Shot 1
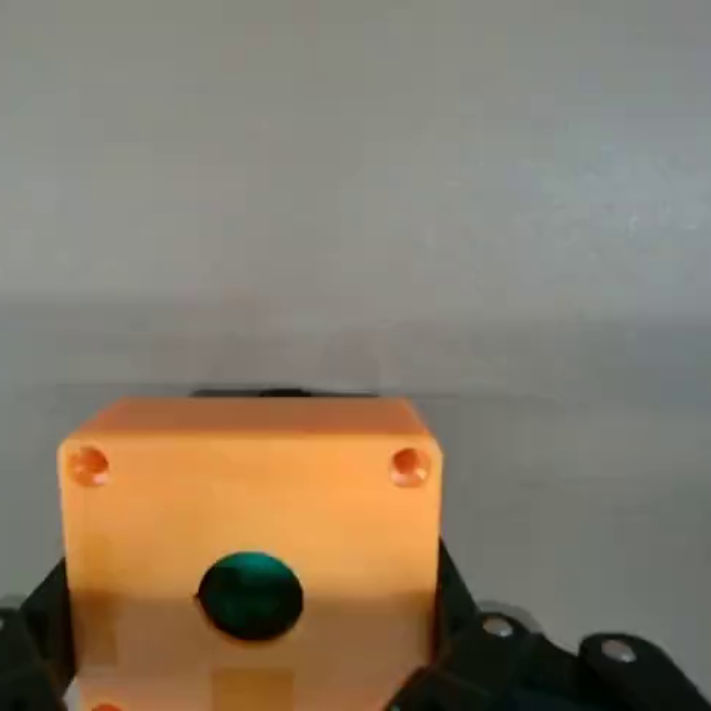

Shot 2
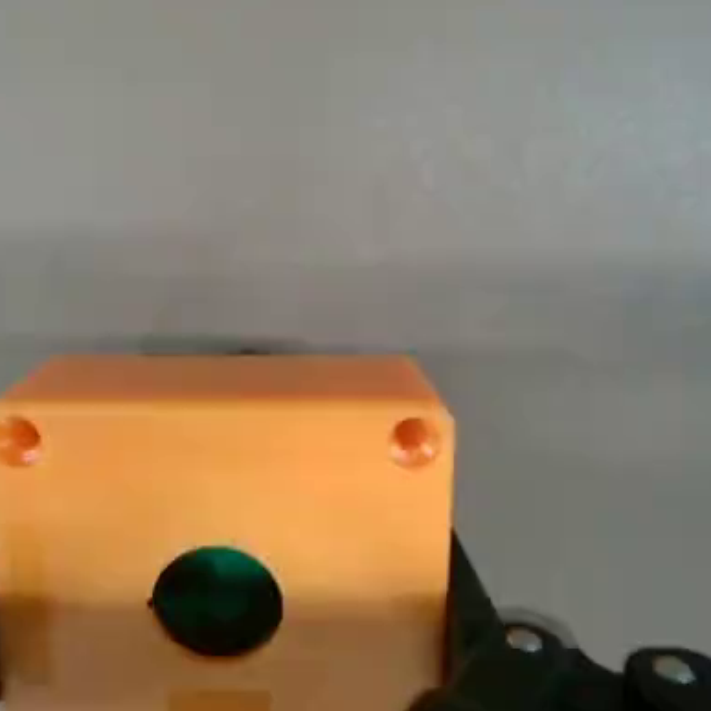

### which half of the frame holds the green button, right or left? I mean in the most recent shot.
left

